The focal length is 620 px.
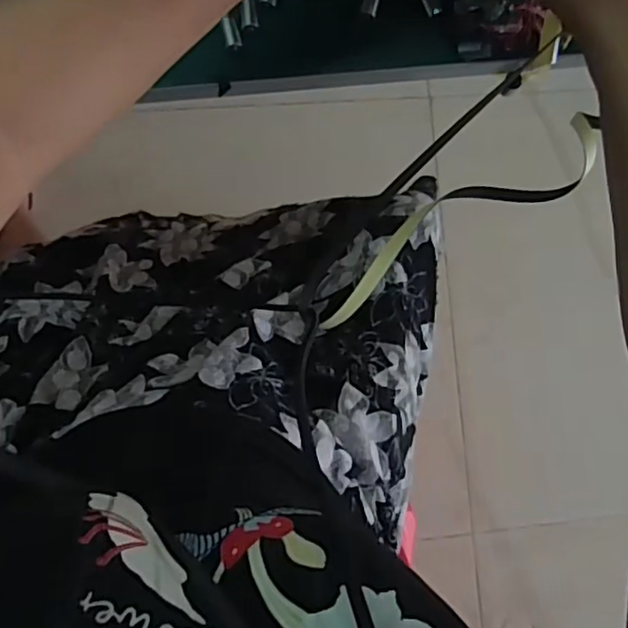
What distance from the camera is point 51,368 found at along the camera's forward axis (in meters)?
0.56

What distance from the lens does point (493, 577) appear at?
107.3 centimetres

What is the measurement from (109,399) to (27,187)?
0.808 ft

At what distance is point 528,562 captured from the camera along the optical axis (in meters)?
1.04

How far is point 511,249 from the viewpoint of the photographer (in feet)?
3.37

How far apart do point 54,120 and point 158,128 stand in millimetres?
891

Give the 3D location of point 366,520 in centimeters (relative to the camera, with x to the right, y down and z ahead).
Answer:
(4.0, 15.4, 48.5)

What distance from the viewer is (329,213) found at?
70.8cm

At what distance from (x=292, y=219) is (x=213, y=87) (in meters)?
0.36

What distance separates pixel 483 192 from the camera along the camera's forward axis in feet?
1.55

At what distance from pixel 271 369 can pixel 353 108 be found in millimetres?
701

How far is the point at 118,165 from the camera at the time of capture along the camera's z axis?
42.48 inches

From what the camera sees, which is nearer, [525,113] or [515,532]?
[525,113]

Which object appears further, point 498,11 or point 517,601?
point 517,601

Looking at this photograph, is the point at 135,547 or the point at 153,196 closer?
the point at 135,547

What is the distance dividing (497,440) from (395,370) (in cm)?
58.2

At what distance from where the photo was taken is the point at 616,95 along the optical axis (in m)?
0.29

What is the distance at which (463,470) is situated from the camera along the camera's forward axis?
1109 mm

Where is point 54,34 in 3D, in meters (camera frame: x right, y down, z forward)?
(-0.095, -0.103, 0.225)

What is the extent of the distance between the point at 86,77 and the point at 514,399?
0.96 m

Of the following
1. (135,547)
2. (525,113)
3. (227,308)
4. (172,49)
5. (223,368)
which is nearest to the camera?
(135,547)

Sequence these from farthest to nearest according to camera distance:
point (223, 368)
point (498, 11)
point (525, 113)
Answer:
point (525, 113) > point (223, 368) > point (498, 11)

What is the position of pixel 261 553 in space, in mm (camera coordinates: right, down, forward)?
(-21, 96, 265)
